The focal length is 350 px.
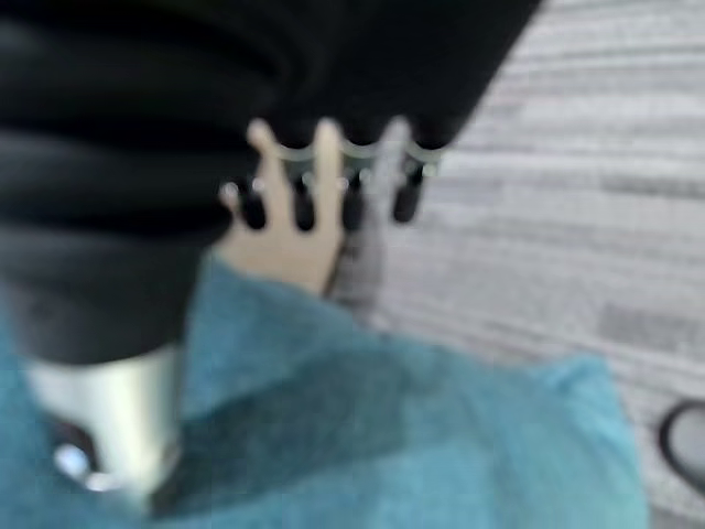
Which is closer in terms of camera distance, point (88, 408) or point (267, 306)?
point (88, 408)

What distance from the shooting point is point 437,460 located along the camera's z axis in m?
0.113

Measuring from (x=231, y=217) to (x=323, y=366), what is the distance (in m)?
0.075

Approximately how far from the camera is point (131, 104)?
42 millimetres

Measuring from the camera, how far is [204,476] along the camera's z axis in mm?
86

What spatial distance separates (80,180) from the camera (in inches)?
1.68

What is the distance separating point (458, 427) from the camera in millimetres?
127

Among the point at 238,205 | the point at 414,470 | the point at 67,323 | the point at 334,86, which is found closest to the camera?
the point at 67,323

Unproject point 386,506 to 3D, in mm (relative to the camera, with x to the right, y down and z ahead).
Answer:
(14, 63, 97)

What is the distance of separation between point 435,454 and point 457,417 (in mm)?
22

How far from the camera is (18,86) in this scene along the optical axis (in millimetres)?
37

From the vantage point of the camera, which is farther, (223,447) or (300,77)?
(223,447)

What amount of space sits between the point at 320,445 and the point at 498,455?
0.232 ft

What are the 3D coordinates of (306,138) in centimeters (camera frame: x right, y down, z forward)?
(-1.0, -4.9, 12.0)

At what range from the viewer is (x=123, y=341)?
0.058 metres

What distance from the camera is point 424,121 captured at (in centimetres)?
9.6

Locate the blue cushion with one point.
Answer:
(441, 442)

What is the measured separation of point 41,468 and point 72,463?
0.038 feet
